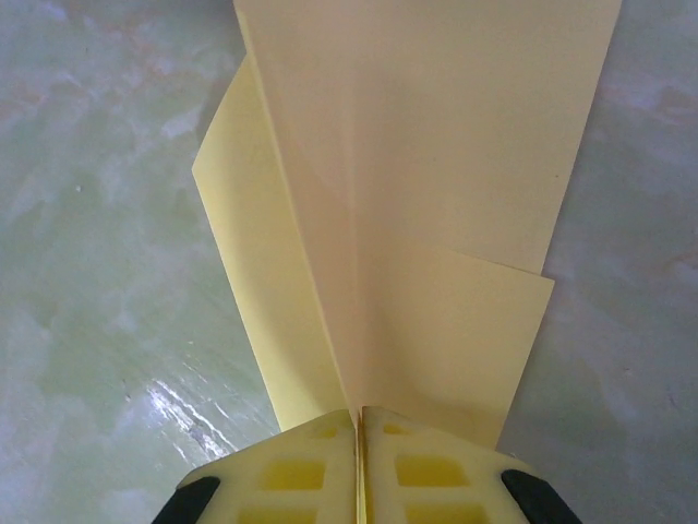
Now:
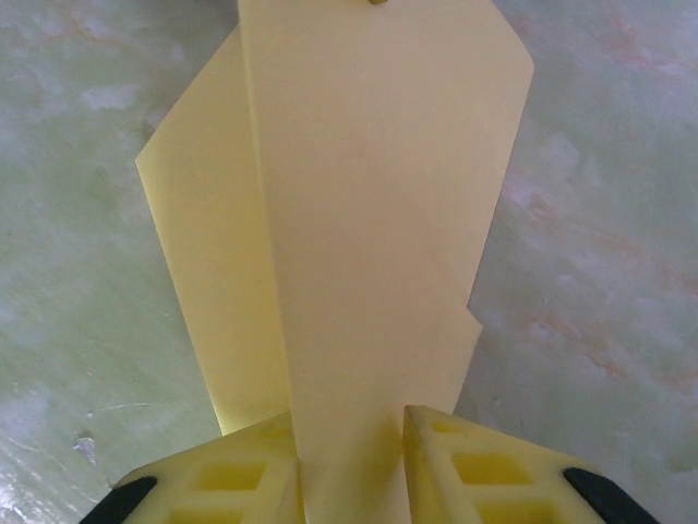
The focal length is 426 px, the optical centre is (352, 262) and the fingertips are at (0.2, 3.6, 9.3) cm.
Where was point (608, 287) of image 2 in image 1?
out of view
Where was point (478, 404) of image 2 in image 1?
[601, 377]
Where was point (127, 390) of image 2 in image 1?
[222, 383]
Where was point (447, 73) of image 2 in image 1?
out of view
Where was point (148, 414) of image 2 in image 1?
[241, 403]
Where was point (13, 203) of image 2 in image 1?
[127, 236]
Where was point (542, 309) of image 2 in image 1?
[692, 242]
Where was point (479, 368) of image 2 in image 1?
[596, 331]
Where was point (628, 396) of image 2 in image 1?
out of view
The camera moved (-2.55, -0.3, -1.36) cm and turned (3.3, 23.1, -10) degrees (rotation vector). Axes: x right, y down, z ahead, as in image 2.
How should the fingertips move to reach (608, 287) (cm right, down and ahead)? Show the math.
In image 1: out of view, so can't triangulate
Depth by eye: about 13.6 cm
Right of the camera = (x - centre x) * depth / focal length = (608 - 352) * 13.6 / 426 = 8.2 cm
Down from the camera = (y - centre y) * depth / focal length = (287 - 262) * 13.6 / 426 = 0.8 cm
From the fingertips = (right, down, depth) - fingertips = (8.2, 0.8, 13.6) - (0.2, 3.6, 9.3) = (8.0, -2.8, 4.3) cm
Between the fingers? no
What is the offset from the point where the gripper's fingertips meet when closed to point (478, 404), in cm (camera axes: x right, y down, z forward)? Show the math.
In image 1: (601, 377)
Lens distortion: small
Without the rotation = (601, 377) rotated by (-3.3, -23.1, 10) degrees = (387, 411)
Disparity in x = 387 - 478 = -91 px
Pixels from centre = 387 - 352 = 35 px
Depth = (focal length * move right - pixels from centre * move ahead) / disparity = (426 * (-2.55) - 35 * (-1.36)) / (-91) = (-1086.3 - (-47.6)) / (-91) = -1038.7 / (-91) = 11.4 cm
Right of the camera = (x - centre x) * depth / focal length = (478 - 352) * 11.4 / 426 = 3.4 cm
Down from the camera = (y - centre y) * depth / focal length = (404 - 262) * 11.4 / 426 = 3.8 cm
From the fingertips = (right, down, depth) - fingertips = (3.4, 3.8, 11.4) - (0.2, 3.6, 9.3) = (3.2, 0.2, 2.1) cm
Between the fingers? no
